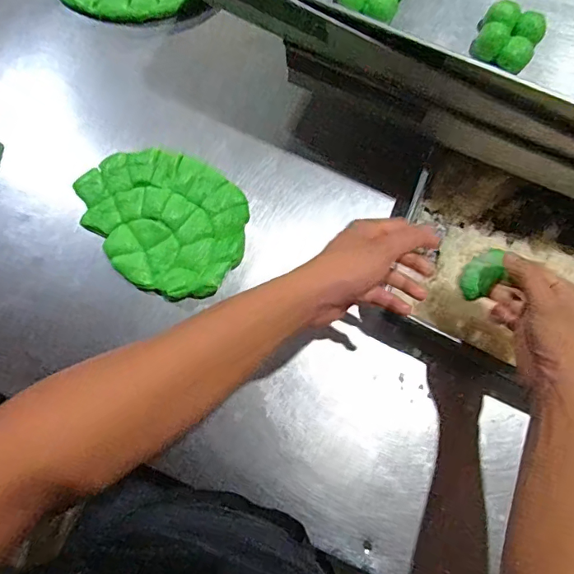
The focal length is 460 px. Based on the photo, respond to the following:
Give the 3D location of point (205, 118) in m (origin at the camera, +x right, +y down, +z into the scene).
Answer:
(-0.105, -0.222, 0.624)

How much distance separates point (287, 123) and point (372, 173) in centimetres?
13.2

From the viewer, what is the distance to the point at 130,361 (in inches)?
12.40

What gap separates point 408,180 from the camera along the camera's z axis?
578 millimetres

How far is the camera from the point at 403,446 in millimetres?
519

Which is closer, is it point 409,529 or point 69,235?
point 409,529

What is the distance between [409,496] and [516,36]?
0.499 meters

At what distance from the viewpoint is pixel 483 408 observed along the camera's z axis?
20.49 inches

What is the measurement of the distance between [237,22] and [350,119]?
0.717 feet

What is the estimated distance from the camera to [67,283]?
0.571 metres

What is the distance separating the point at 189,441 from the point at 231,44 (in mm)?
514

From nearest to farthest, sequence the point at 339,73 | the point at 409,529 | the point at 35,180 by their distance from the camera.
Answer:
the point at 409,529 < the point at 339,73 < the point at 35,180

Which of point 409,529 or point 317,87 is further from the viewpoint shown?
point 317,87

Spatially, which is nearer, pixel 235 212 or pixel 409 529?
pixel 409 529

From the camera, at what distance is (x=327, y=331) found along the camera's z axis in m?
0.553

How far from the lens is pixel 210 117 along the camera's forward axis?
2.052 ft

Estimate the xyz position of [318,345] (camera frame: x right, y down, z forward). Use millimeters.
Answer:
(38, 69, 543)

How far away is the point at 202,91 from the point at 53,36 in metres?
0.218

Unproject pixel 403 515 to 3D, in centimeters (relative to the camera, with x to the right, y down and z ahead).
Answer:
(13.0, 25.3, 50.1)

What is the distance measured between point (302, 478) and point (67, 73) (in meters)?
0.599

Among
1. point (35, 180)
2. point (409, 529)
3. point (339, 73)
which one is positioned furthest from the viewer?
point (35, 180)

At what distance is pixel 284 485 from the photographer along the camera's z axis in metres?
0.512

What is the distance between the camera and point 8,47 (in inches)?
25.99
